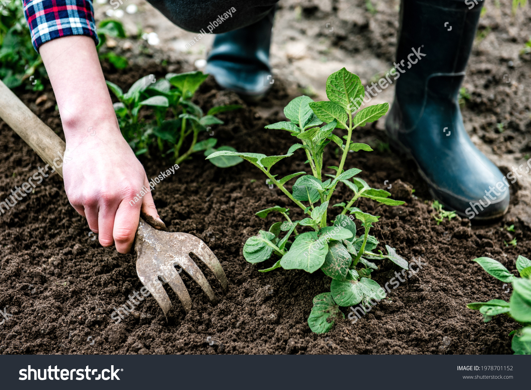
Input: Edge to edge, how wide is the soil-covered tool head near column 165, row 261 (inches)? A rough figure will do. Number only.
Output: 4
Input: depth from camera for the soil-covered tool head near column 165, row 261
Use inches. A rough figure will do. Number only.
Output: 22
